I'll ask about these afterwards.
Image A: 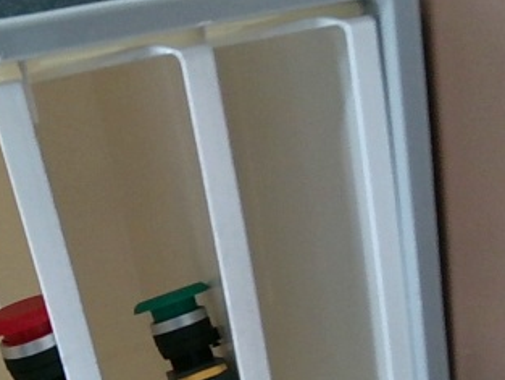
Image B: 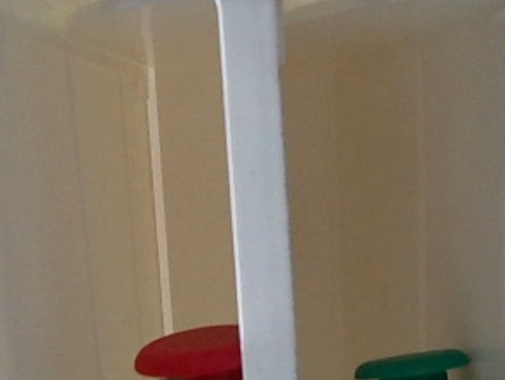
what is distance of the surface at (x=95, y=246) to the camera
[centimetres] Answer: 25.6 centimeters.
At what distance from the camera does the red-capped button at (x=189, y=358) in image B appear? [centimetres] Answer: 18.3 centimeters.
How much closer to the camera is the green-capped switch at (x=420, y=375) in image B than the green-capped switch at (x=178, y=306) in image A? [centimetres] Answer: 8.2 centimeters.
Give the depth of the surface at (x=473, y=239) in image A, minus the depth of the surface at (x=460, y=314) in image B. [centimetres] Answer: 3.6 centimeters.
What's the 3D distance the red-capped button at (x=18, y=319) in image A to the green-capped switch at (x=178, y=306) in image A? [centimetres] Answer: 7.6 centimeters.
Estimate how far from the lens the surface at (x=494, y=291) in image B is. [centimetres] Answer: 17.5 centimeters.
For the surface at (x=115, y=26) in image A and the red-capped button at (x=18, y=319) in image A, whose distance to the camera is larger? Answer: The red-capped button at (x=18, y=319) in image A.
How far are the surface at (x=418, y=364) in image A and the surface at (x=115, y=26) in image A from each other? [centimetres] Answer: 18.9 centimeters.
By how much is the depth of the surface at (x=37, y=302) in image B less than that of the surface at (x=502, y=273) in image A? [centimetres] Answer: 5.7 centimeters.
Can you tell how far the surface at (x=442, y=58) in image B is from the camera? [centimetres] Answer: 21.7 centimeters.
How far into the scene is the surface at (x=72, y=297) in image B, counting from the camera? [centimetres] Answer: 21.4 centimeters.
